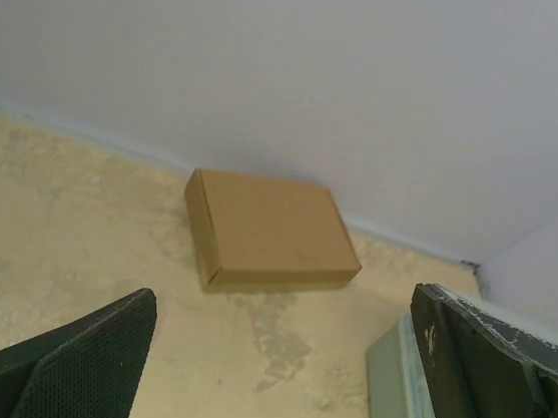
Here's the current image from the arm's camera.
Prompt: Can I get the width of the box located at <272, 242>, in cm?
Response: 18.8 cm.

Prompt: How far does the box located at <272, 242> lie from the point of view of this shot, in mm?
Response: 659 mm.

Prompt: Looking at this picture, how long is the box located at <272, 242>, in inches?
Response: 10.4 in.

